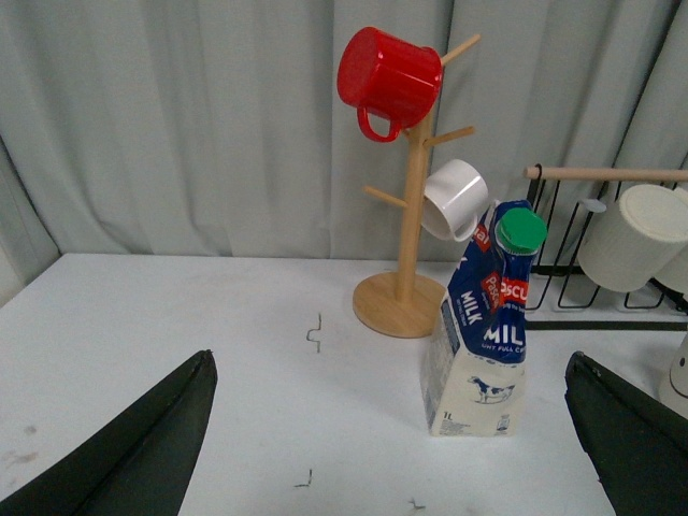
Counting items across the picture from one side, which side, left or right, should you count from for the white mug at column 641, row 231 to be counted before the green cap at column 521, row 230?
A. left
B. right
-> B. right
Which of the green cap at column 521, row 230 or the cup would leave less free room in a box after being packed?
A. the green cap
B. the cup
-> B. the cup
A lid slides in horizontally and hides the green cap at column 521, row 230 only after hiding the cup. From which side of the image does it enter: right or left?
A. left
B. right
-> A. left
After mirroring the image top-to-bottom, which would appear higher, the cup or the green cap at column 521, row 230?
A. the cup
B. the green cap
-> B. the green cap
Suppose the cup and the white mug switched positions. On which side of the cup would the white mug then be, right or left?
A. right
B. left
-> B. left
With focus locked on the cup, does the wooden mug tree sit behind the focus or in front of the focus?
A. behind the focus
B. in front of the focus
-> A. behind the focus
